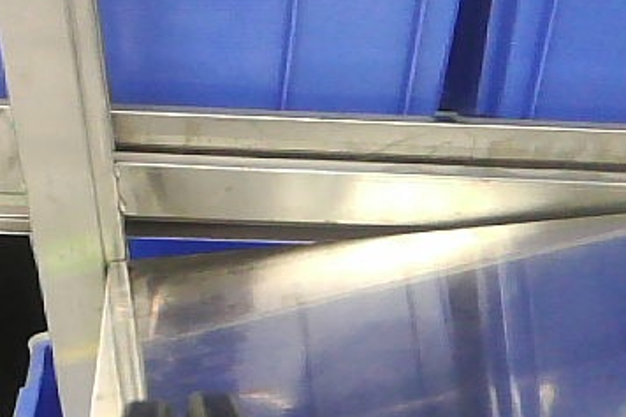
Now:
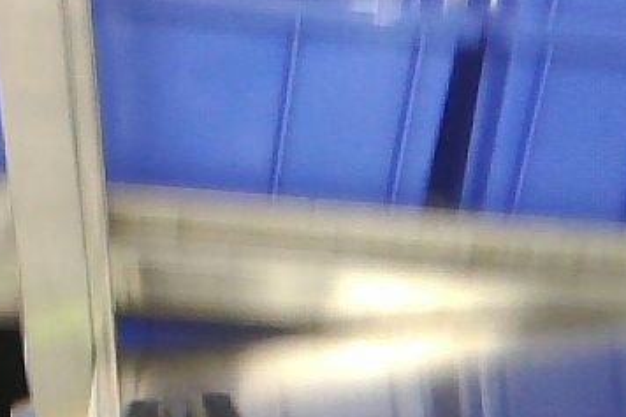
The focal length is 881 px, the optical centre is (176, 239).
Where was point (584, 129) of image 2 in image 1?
[604, 22]
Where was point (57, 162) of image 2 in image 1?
[59, 77]
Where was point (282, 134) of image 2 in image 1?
[290, 41]
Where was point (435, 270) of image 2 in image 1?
[450, 174]
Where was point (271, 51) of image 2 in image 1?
out of view
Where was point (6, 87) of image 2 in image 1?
[3, 0]
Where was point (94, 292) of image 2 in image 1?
[104, 210]
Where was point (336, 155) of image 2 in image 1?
[347, 61]
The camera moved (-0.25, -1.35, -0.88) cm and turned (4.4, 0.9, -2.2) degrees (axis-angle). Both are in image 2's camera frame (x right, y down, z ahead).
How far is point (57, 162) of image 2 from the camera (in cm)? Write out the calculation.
Match in image 1: (59, 77)
Lens distortion: small
With the camera's turn undone = (59, 77) rotated by (-4.4, -0.9, 2.2) degrees = (51, 141)
Parallax in y = 141 − 162 = -21 px
Pixels from centre = 141 − 239 = -98 px
Depth = (focal length × move down − pixels from centre × move ahead) ÷ parallax = (881 × (-1.35) − (-98) × (-0.88)) ÷ (-21) = (-1189.35 − 86.24) ÷ (-21) = -1275.59 ÷ (-21) = 60.7 cm
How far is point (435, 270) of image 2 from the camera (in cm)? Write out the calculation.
Match in image 1: (450, 174)
Lens distortion: small
With the camera's turn undone = (450, 174) rotated by (-4.4, -0.9, 2.2) degrees = (435, 252)
Parallax in y = 252 − 270 = -18 px
Pixels from centre = 252 − 239 = 13 px
Depth = (focal length × move down − pixels from centre × move ahead) ÷ parallax = (881 × (-1.35) − 13 × (-0.88)) ÷ (-18) = (-1189.35 − (-11.44)) ÷ (-18) = -1177.91 ÷ (-18) = 65.4 cm
